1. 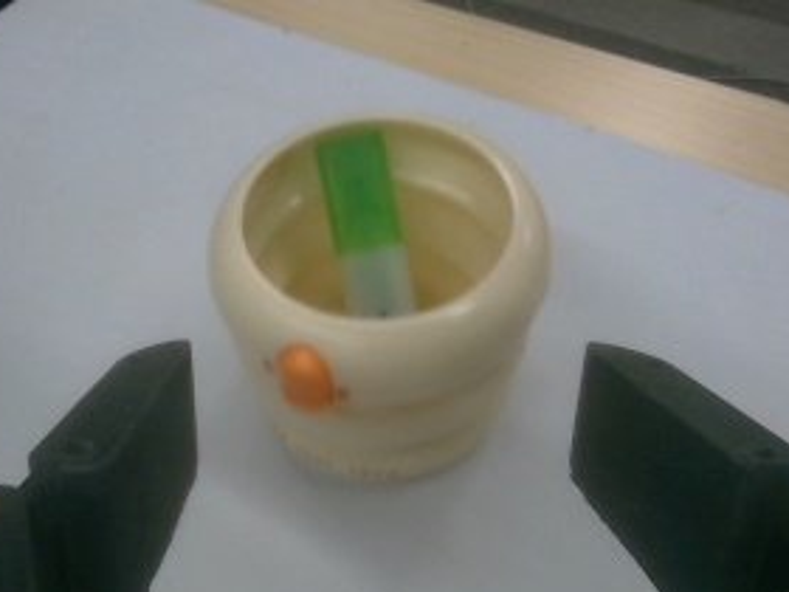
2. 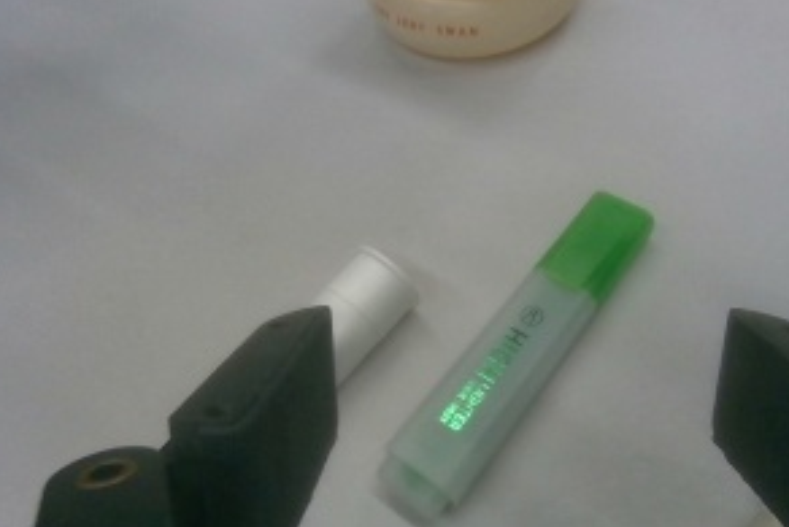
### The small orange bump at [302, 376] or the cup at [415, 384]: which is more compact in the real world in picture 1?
the small orange bump

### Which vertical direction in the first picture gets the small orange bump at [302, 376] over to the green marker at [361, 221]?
up

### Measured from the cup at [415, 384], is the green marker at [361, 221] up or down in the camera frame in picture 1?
up

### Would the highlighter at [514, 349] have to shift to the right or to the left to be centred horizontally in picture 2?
left

